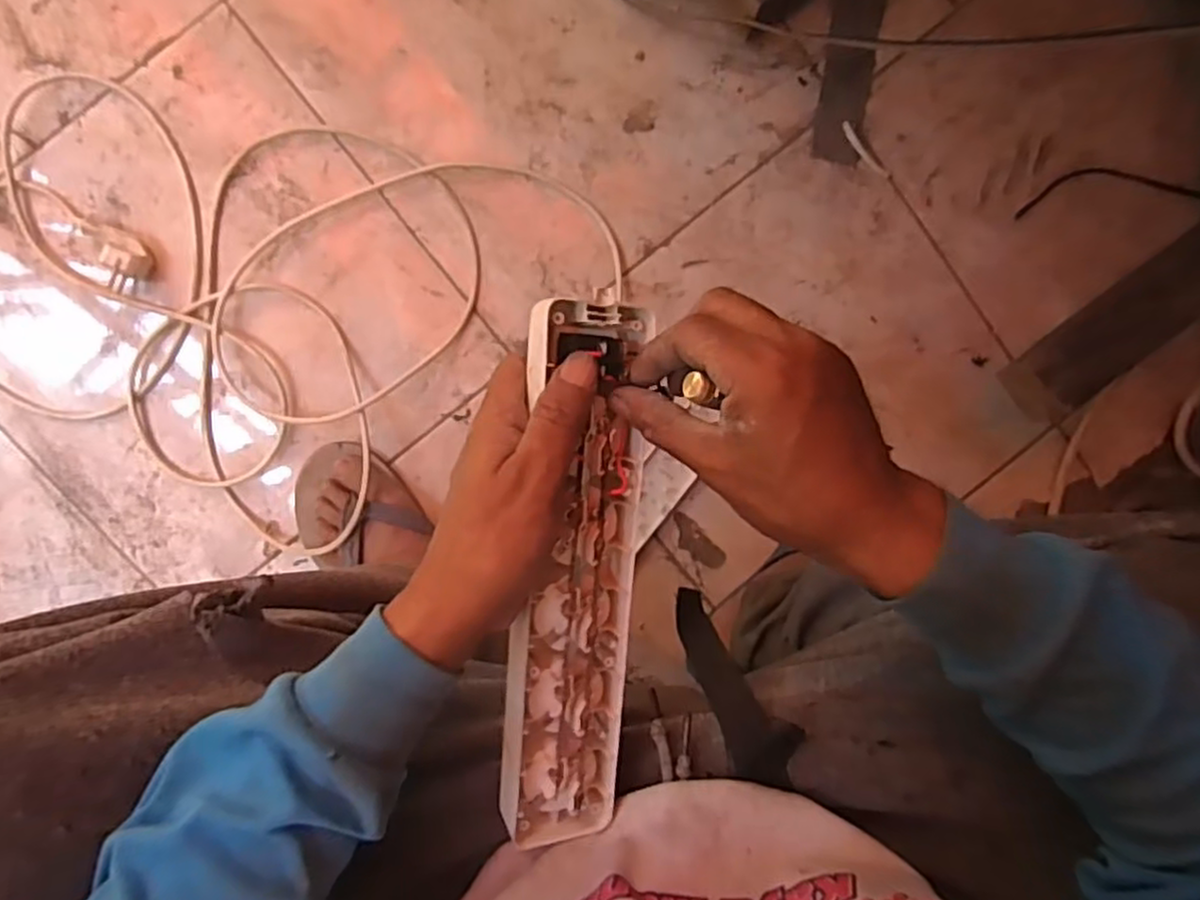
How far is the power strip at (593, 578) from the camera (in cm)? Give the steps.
Edges: (593, 303), (548, 846)
Real size ≈ 27.2 cm
Size in the image = sqrt((593 - 548)^2 + (846 - 303)^2) = 545 px
Focal length ≈ 720 px
Depth = focal length * real size / size in the image = 720 * 27.2 / 545 = 35.9 cm
